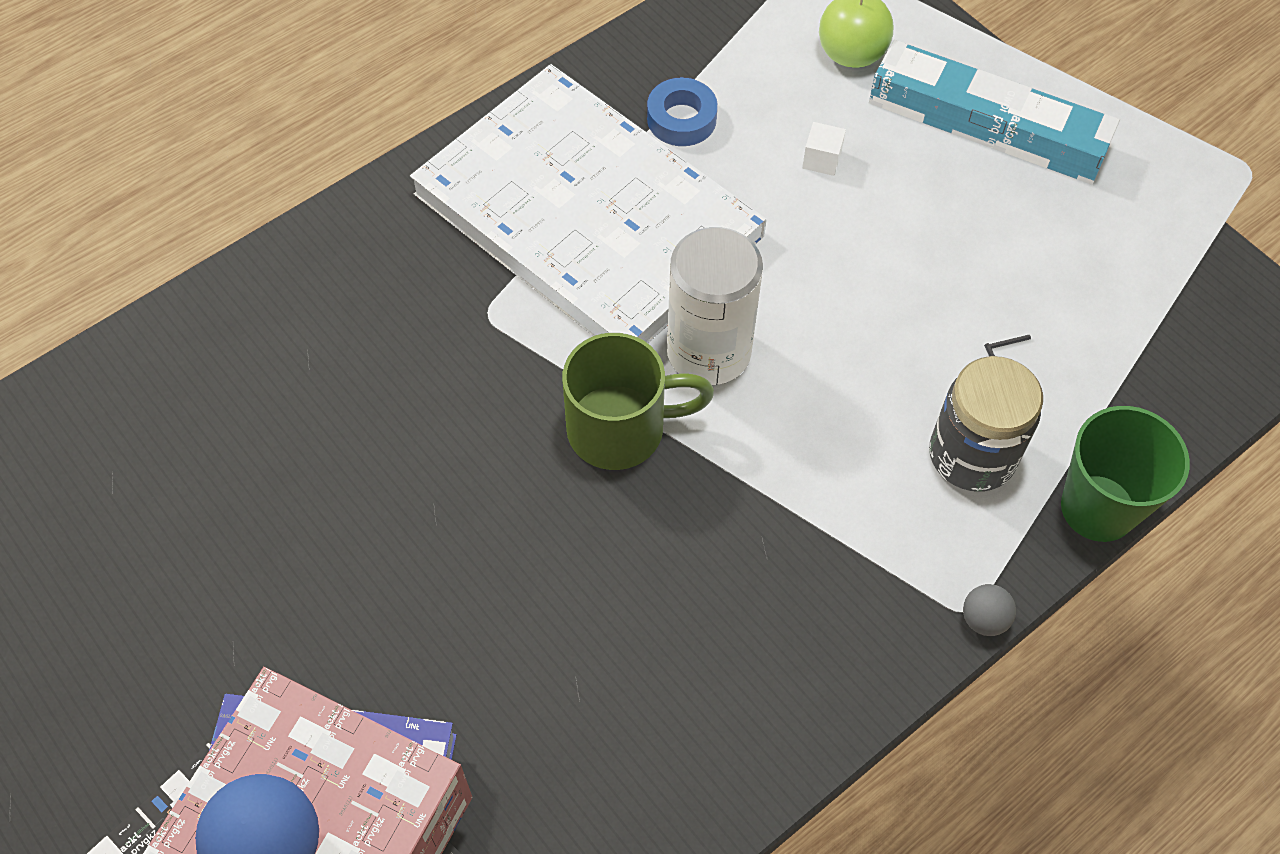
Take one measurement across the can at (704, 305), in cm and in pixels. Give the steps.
Real size: about 6.3 cm
Edges: (669, 304), (757, 308)
Size in pixels = sqrt((757 - 669)^2 + (308 - 304)^2) = 88 px
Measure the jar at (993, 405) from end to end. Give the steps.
Real size: about 10.5 cm
Edges: (954, 485), (1016, 361)
Size in pixels = sqrt((1016 - 954)^2 + (485 - 361)^2) = 139 px
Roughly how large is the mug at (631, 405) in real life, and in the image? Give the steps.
Real size: about 9.2 cm
Edges: (578, 345), (661, 438)
Size in pixels = sqrt((661 - 578)^2 + (438 - 345)^2) = 125 px
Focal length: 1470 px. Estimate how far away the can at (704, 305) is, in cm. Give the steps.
Depth = focal length * real size / size in pixels = 1470 * 6.3 / 88 = 105.2 cm
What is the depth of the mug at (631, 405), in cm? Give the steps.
Depth = focal length * real size / size in pixels = 1470 * 9.2 / 125 = 108.2 cm
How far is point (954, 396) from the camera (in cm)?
102.5
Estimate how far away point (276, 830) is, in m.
0.787
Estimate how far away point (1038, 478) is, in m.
1.094
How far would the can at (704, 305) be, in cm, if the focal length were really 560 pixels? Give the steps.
Depth = focal length * real size / size in pixels = 560 * 6.3 / 88 = 40.1 cm
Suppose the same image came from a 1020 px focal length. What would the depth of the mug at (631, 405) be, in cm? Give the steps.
Depth = focal length * real size / size in pixels = 1020 * 9.2 / 125 = 75.1 cm
